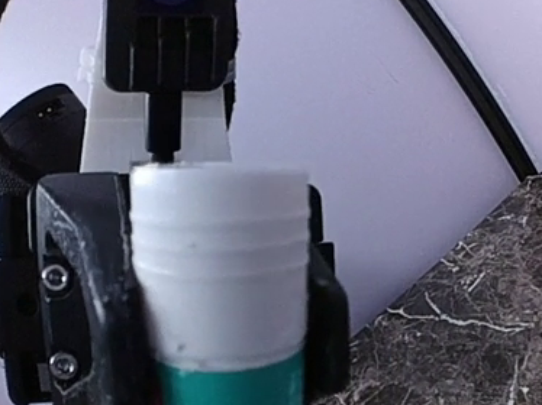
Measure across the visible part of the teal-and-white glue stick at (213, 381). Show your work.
Physical size ≈ 1.9 cm
Edge pixels: (161, 381), (303, 381)
Size in the image = 303 - 161 = 142 px
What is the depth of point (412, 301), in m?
0.724
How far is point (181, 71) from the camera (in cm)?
13.2
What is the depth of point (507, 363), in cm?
46.9
